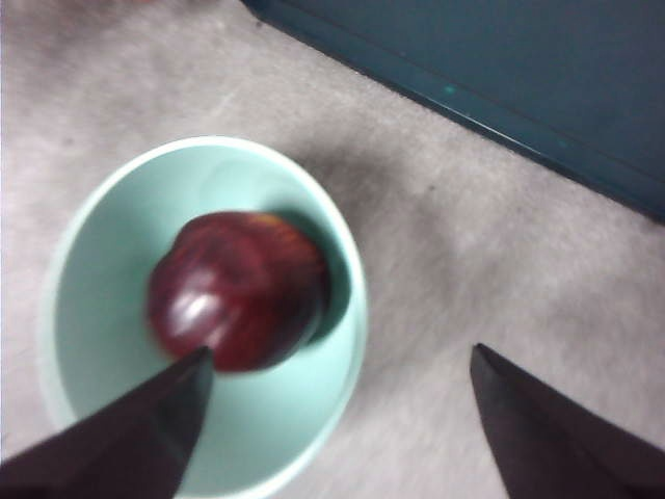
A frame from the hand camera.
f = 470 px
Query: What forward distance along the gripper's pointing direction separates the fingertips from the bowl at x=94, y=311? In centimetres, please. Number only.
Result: 6.4
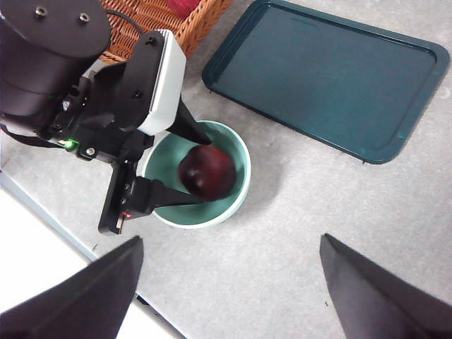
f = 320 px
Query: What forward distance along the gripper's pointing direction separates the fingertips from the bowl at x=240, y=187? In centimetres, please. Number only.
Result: 21.0
